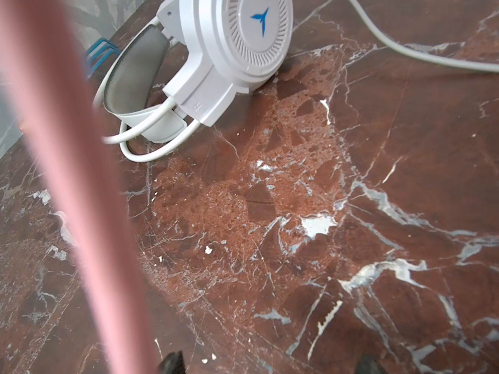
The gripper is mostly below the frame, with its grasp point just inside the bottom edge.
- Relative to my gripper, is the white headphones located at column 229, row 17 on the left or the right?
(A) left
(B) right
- (A)
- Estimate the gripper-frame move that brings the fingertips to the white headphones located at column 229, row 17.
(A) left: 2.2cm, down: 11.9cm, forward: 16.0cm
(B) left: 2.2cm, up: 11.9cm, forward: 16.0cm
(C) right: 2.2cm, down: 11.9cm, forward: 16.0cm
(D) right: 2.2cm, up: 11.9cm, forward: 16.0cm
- (B)
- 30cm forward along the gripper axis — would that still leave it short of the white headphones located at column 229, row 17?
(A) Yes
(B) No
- (B)
